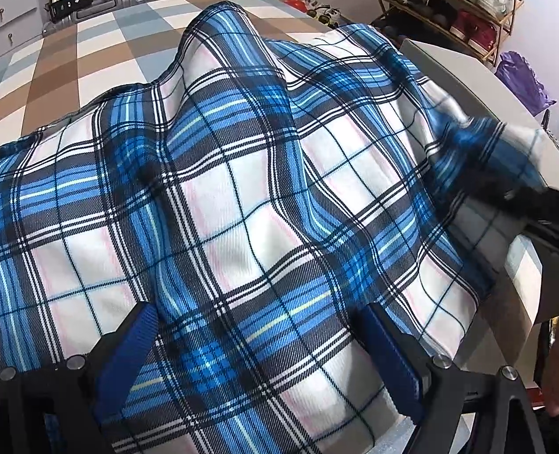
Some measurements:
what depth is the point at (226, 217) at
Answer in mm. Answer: 106
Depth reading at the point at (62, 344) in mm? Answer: 81
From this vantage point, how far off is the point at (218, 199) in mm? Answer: 107
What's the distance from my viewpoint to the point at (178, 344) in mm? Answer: 98
